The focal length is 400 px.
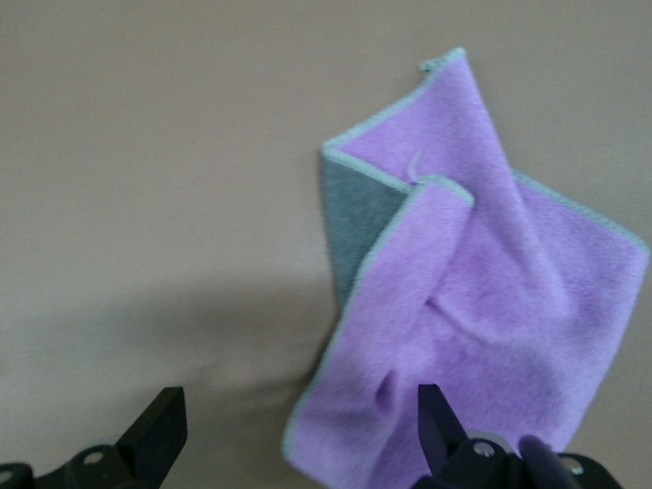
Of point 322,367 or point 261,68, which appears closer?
point 322,367

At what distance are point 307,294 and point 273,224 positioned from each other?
1.60 inches

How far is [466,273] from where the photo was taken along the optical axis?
0.20 metres

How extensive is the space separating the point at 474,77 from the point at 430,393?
6.82 inches

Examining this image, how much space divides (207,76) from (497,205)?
0.17 meters

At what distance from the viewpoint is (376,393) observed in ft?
0.60

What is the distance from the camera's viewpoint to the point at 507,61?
22.0cm

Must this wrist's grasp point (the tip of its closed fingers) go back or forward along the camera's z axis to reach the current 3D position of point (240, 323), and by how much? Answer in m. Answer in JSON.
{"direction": "forward", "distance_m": 0.035}

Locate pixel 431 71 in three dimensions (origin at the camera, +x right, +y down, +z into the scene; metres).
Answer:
(0.055, -0.093, 0.209)

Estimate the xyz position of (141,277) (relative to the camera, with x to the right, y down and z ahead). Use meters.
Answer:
(-0.096, 0.016, 0.202)

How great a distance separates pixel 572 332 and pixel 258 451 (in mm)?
163

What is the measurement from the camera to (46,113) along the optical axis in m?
0.21

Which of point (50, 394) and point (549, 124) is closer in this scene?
point (50, 394)

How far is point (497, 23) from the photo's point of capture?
22.3cm

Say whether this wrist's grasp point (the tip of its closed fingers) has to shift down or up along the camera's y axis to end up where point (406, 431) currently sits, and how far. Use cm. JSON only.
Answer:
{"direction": "down", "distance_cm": 2.7}

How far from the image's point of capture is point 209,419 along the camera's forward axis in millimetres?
194

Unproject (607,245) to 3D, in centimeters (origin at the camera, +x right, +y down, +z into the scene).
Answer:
(14.1, -0.1, 19.7)

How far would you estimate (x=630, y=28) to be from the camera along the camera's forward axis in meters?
0.22

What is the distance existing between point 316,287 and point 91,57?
18.0 centimetres

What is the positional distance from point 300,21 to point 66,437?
0.818 feet

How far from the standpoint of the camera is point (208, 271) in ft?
0.66

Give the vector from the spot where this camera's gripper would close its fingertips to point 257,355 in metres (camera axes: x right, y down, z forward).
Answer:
(-0.025, -0.005, 0.034)

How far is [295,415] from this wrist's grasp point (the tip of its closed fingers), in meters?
0.03

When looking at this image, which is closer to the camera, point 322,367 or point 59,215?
point 322,367

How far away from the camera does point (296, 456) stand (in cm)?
18.0
